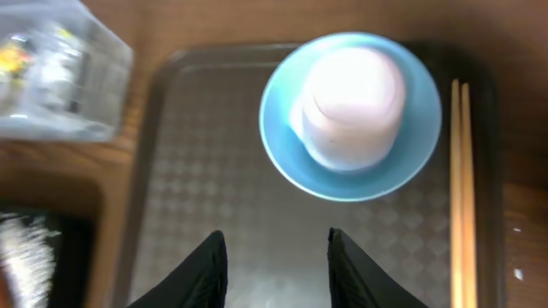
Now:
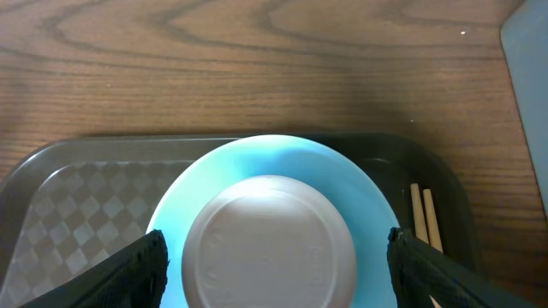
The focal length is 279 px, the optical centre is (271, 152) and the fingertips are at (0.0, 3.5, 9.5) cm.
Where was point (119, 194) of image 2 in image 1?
[226, 89]
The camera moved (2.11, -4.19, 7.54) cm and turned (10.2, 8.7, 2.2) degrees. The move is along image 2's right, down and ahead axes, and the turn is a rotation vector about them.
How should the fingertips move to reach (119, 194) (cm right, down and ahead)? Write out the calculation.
In image 1: (226, 89)
Lens distortion: small
Without the rotation = (226, 89) rotated by (-10.2, -8.7, -2.2) degrees = (181, 141)
Parallax in x = 181 - 119 = 62 px
Pixels from centre = 181 - 271 = -90 px
Depth = (focal length × move right - pixels from centre × move ahead) / parallax = (279 × 2.11 - (-90) × 7.54) / 62 = (588.69 - (-678.6)) / 62 = 1267.29 / 62 = 20.4 cm
Right of the camera = (x - centre x) × depth / focal length = (119 - 271) × 20.4 / 279 = -11.1 cm
Down from the camera = (y - centre y) × depth / focal length = (194 - 152) × 20.4 / 279 = 3.1 cm
Offset = (right, down, depth) - fingertips = (-11.1, 3.1, 20.4) - (0.0, 3.5, 9.5) = (-11.1, -0.4, 10.9) cm
Would the fingertips close on that exact spot? no
